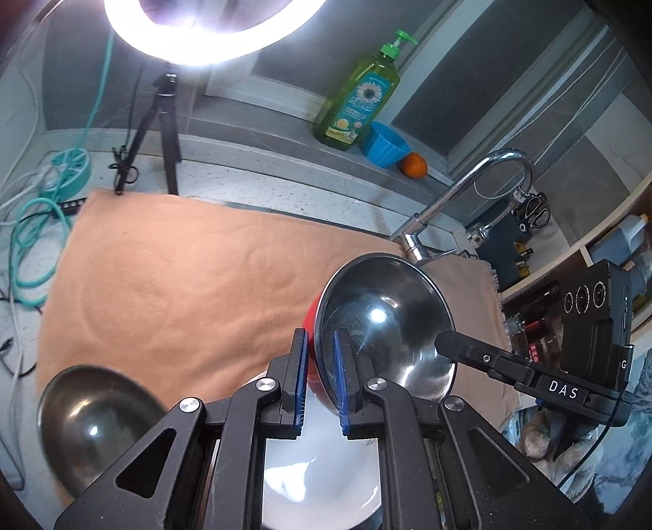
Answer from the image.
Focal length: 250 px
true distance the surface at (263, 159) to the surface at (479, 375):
61.9 cm
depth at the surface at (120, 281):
21.3 cm
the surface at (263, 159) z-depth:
42.6 cm
